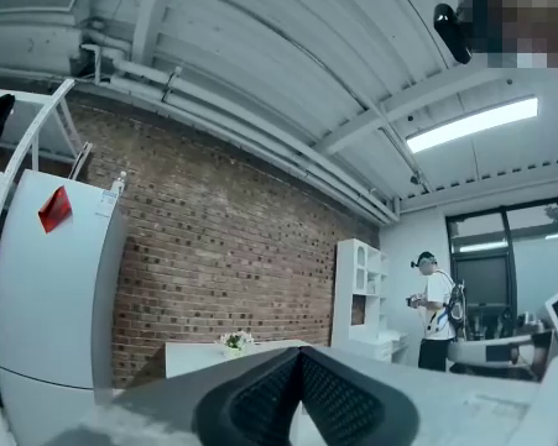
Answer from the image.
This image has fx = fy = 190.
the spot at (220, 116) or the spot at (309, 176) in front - The spot at (220, 116).
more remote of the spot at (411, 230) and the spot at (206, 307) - The spot at (411, 230).
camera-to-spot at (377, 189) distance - 2.66 metres.
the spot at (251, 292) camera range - 1.51 metres.
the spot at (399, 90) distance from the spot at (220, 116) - 1.49 metres.
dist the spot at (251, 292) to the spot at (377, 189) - 2.38 metres.
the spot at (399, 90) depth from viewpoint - 1.26 metres.
